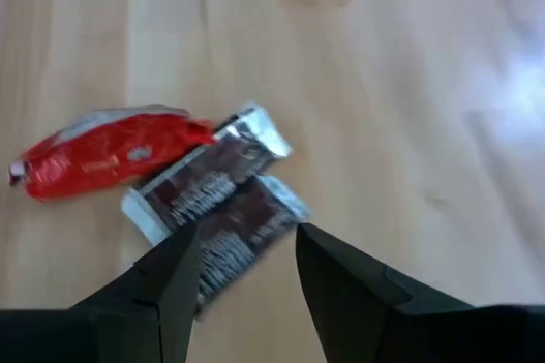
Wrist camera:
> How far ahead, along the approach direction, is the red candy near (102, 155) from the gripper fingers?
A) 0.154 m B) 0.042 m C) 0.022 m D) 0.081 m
B) 0.042 m
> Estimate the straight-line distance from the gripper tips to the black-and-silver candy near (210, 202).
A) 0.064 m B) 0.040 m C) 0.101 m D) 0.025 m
B) 0.040 m
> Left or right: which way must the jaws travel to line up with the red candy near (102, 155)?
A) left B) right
A) left
